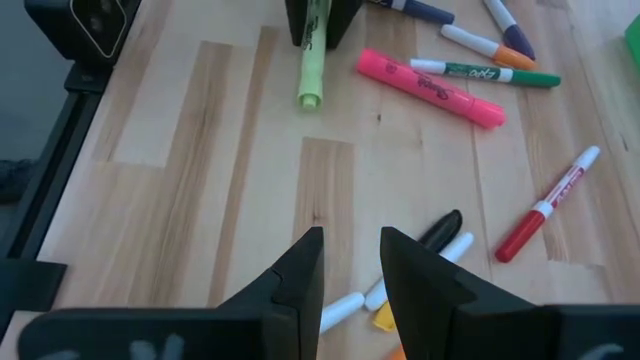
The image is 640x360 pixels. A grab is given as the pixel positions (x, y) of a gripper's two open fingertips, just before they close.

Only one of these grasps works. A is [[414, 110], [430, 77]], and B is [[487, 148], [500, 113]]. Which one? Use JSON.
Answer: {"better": "A", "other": "off_balance"}

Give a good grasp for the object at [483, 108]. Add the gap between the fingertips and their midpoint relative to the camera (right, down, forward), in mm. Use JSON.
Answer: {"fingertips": [[436, 126], [448, 79]], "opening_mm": 50, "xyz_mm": [98, -63, 258]}

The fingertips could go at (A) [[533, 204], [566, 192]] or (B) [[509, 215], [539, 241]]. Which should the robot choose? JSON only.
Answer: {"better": "B", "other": "too_narrow"}

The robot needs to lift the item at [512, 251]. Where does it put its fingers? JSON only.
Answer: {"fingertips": [[532, 184], [565, 215]]}

